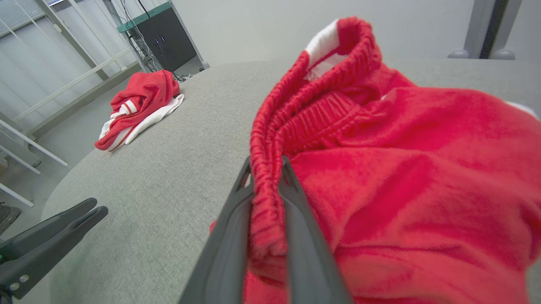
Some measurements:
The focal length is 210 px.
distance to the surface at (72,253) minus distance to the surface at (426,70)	-3.6 cm
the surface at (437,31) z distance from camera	43.5 cm
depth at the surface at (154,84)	36.8 cm
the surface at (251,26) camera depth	71.8 cm
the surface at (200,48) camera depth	96.8 cm
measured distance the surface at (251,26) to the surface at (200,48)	36.2 cm
